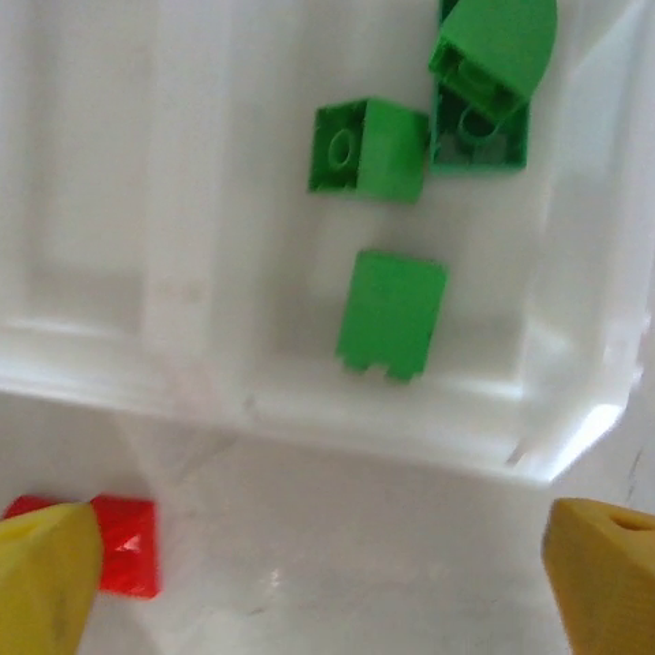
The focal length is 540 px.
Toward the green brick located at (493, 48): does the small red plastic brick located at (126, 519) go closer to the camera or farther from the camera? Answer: closer
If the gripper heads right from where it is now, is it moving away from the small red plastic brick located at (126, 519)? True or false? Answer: true
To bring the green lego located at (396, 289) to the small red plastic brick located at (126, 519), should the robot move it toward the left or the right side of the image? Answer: left
